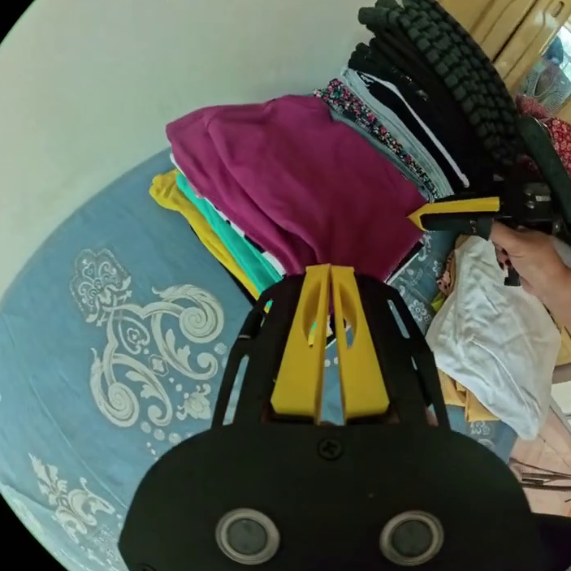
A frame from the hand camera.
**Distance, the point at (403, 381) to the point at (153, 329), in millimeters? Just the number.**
350

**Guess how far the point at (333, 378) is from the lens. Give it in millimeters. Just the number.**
313

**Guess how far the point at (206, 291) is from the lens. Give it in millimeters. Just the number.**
345

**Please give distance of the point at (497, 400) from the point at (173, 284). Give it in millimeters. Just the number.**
591

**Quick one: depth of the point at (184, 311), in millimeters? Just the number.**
331

